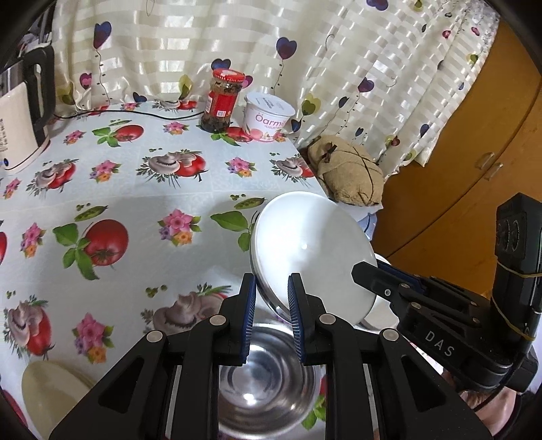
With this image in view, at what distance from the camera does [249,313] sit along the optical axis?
0.282 ft

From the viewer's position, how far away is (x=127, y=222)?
0.746ft

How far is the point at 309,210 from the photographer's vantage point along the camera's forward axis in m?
0.170

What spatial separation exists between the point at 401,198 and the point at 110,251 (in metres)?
1.040

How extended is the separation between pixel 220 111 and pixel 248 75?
192 mm

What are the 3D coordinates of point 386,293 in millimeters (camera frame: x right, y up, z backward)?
(84, -48, -128)

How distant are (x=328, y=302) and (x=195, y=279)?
0.496 ft

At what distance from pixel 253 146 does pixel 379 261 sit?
13.86 inches

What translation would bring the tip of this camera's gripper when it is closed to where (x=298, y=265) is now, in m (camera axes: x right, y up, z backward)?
(0.025, 0.003, -0.039)

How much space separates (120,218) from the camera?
0.226 meters

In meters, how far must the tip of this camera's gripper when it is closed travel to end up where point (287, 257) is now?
0.040

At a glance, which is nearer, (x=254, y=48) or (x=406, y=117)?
(x=254, y=48)

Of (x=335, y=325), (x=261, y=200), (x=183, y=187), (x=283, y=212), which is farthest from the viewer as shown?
(x=261, y=200)

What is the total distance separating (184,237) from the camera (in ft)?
0.821

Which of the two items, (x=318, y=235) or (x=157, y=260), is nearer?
(x=318, y=235)

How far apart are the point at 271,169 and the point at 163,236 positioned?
0.796 ft

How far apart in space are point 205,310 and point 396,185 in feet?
3.160

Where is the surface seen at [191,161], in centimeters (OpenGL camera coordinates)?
(-13.5, 11.3, -33.0)

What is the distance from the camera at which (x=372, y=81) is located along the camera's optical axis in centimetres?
51.9

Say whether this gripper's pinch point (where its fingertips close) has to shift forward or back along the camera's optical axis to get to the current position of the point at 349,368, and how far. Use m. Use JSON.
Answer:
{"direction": "back", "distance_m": 0.080}

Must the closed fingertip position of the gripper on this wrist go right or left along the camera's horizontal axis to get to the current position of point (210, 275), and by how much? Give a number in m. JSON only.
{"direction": "left", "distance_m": 0.070}

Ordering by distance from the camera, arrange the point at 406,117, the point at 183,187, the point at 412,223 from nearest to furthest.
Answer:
the point at 183,187 → the point at 406,117 → the point at 412,223

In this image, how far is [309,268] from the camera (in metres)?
0.172

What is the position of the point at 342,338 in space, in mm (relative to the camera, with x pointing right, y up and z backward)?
(26, -40, -65)

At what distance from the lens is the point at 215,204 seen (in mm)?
297

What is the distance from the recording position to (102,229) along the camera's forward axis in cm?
20.7
